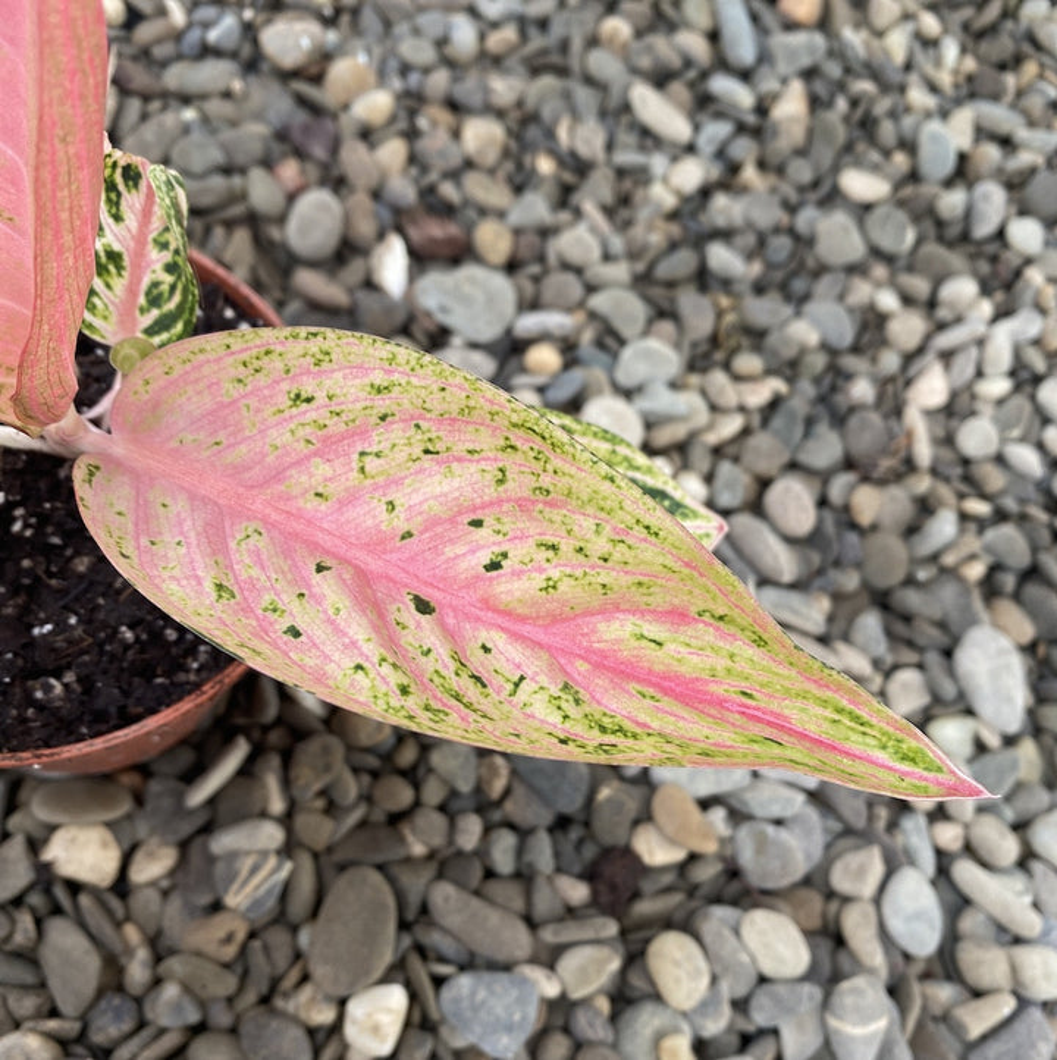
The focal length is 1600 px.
| less depth (the smaller leaf at (141, 256) vs the gray pebble at (353, 933)) | the smaller leaf |
| the gray pebble at (353, 933) length estimate | 1.3 inches |
| the gray pebble at (353, 933) grip opening | 0.8 inches |
| sensor-to-brown pebble at (615, 878) distance | 16.0 inches |
| the brown pebble at (615, 878) physical width | 0.5 inches |
